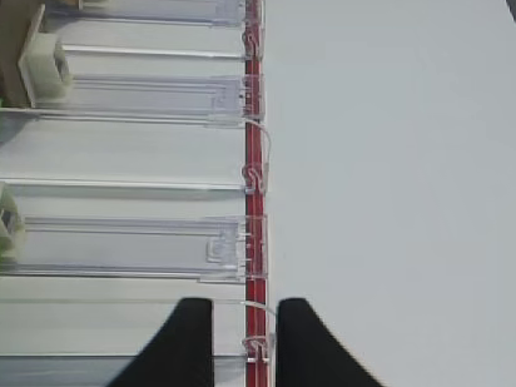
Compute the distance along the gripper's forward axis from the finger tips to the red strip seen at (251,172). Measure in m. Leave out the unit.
0.244
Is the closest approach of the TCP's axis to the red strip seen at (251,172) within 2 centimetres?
No
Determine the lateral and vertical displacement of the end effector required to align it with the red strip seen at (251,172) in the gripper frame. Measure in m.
right: 0.003, down: 0.050
